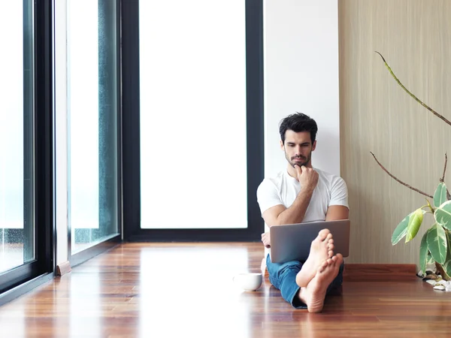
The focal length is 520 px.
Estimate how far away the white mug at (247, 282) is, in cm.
263.1
